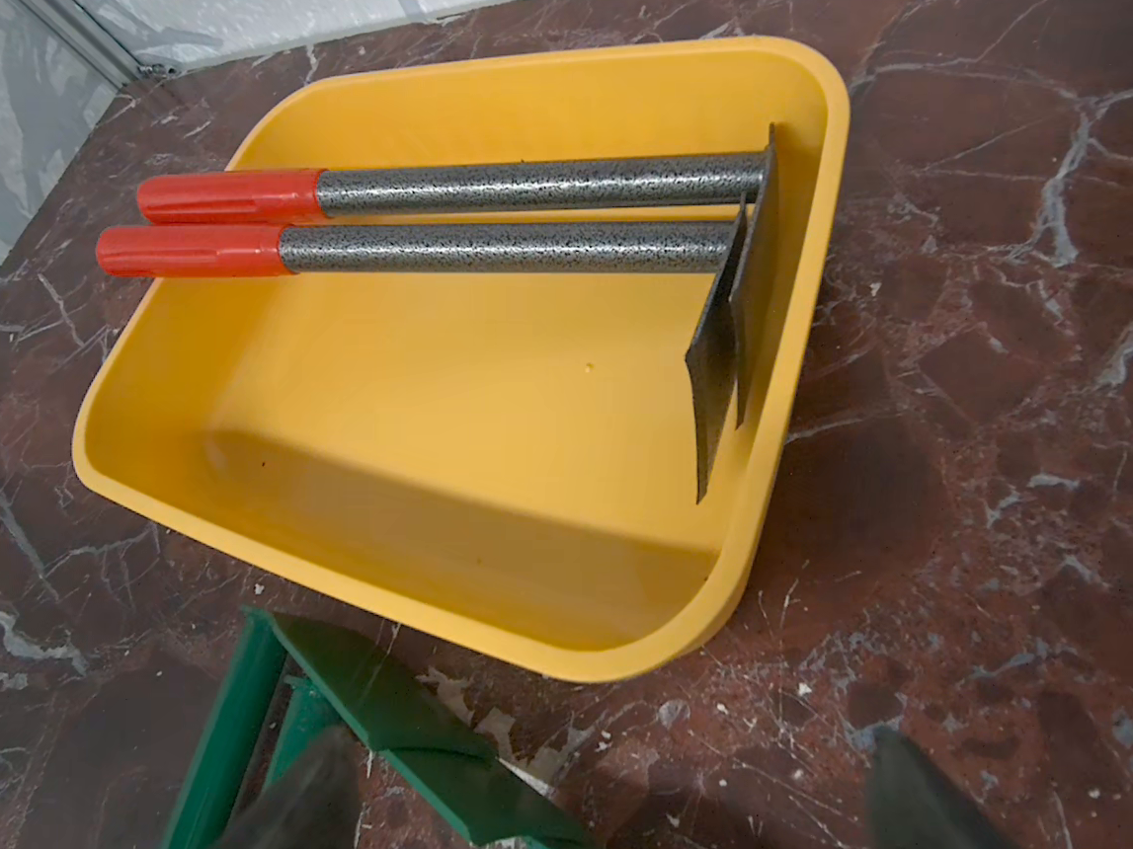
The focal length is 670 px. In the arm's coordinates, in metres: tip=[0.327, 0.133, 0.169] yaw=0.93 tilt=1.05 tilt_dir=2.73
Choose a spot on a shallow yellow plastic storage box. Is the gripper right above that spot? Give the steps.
Shallow yellow plastic storage box: at (426, 441)
Spot straight below the gripper: (785, 788)
Offset right in the picture: about -0.162 m
Offset up in the picture: about 0.144 m
Picture right, in the arm's axes = (cos(yaw), sin(yaw)) = (cos(0.93), sin(0.93)) = (0.598, 0.802)
Picture up, in the arm's axes = (-sin(yaw), cos(yaw)) = (-0.802, 0.598)
Move = offset right * picture right + offset up * picture up = -0.162 * (0.598, 0.802) + 0.144 * (-0.802, 0.598) = (-0.212, -0.044) m
Target = tip + move = (0.327, 0.133) + (-0.212, -0.044) = (0.115, 0.089) m
Length of the move = sqrt((-0.212)^2 + (-0.044)^2) = 0.217 m
Lined up (within 0.02 m)? 0.217 >= 0.02, so no
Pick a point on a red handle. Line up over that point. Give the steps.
Red handle: at (275, 194)
Spot straight below the gripper: (785, 788)
Offset right in the picture: about -0.213 m
Offset up in the picture: about 0.245 m
Picture right, in the arm's axes = (cos(yaw), sin(yaw)) = (cos(0.93), sin(0.93)) = (0.598, 0.802)
Picture up, in the arm's axes = (-sin(yaw), cos(yaw)) = (-0.802, 0.598)
Move = offset right * picture right + offset up * picture up = -0.213 * (0.598, 0.802) + 0.245 * (-0.802, 0.598) = (-0.324, -0.024) m
Target = tip + move = (0.327, 0.133) + (-0.324, -0.024) = (0.003, 0.109) m
Length of the move = sqrt((-0.324)^2 + (-0.024)^2) = 0.325 m
Lined up already (within 0.02 m)? 0.325 >= 0.02, so no
